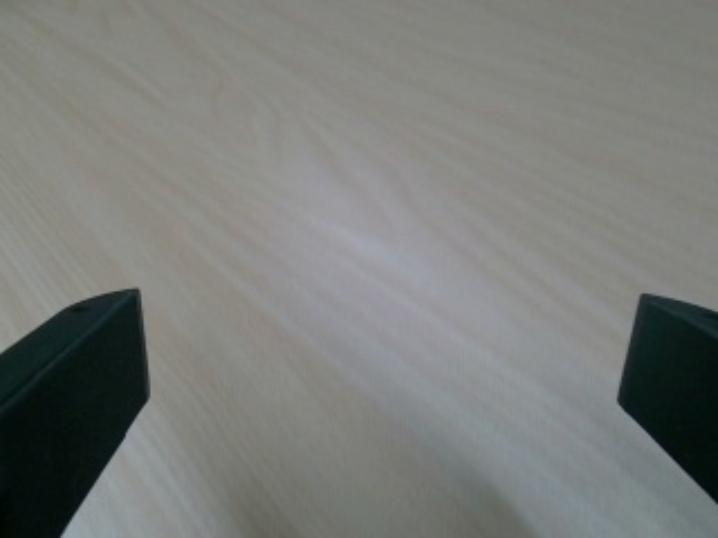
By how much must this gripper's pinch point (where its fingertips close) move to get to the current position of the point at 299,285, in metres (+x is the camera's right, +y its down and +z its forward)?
(-0.022, -0.001, 0.043)

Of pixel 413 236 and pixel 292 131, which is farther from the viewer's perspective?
pixel 292 131

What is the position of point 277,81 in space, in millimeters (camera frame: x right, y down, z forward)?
(-38, -87, 225)

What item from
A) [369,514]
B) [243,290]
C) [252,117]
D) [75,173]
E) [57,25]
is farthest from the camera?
[57,25]

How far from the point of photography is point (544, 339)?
0.480 ft

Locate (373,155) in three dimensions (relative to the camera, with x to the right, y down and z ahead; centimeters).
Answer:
(0.6, -4.5, 19.4)

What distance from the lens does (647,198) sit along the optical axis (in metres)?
0.183

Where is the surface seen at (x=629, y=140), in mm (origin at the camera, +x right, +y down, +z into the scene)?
(110, -53, 204)

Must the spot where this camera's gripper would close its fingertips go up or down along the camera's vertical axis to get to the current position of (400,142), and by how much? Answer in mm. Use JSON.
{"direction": "up", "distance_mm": 58}

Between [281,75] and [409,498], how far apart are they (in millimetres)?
190

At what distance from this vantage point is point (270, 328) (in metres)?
0.146

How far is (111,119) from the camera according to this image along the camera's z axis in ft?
0.675

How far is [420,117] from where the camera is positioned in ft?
0.688

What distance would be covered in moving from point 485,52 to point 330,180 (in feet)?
0.391

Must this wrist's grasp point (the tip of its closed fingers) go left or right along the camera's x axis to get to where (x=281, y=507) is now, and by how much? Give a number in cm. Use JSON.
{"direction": "left", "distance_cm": 2.2}

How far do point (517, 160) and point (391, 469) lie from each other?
0.129 m

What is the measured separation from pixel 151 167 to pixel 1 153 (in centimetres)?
6.6

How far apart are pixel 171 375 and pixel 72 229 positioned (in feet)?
0.240

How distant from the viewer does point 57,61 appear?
0.767 ft

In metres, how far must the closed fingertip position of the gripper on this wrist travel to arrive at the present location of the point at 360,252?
0.053

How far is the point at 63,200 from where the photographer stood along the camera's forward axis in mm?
176

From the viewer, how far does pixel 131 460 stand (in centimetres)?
12.1

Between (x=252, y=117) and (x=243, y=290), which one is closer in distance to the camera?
(x=243, y=290)

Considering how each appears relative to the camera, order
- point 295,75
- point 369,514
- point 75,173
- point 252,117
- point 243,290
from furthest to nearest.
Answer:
1. point 295,75
2. point 252,117
3. point 75,173
4. point 243,290
5. point 369,514

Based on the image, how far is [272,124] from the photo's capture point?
20.5cm

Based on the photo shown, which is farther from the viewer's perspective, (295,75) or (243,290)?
(295,75)

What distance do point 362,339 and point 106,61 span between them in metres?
0.198
